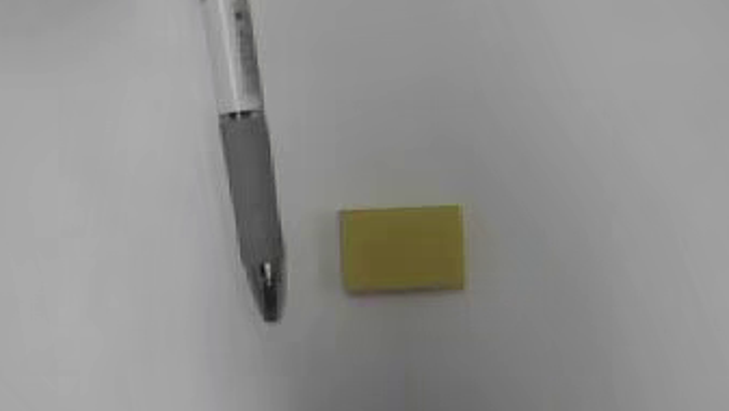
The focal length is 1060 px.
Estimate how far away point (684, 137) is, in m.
0.286
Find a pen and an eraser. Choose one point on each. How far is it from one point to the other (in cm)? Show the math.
Pen: pixel (232, 63), depth ~ 27.1 cm
Eraser: pixel (401, 247), depth ~ 27.4 cm
Offset across the image ~ 6.3 cm
Depth offset = 27.4 - 27.1 = 0.3 cm
Distance = sqrt(offset across the image**2 + depth offset**2) = sqrt(6.3**2 + 0.3**2) = 6.3 cm
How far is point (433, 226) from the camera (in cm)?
27.4
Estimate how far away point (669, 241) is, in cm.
28.7
